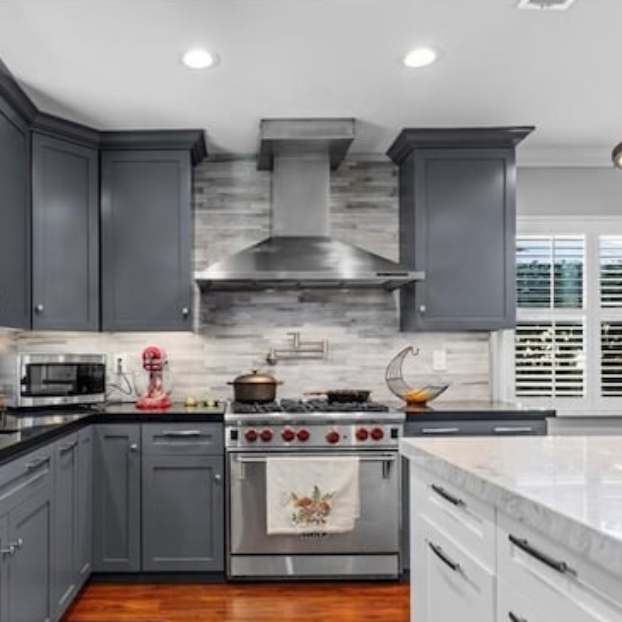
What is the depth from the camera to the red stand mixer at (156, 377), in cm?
361.3
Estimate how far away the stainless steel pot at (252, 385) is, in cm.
349.6
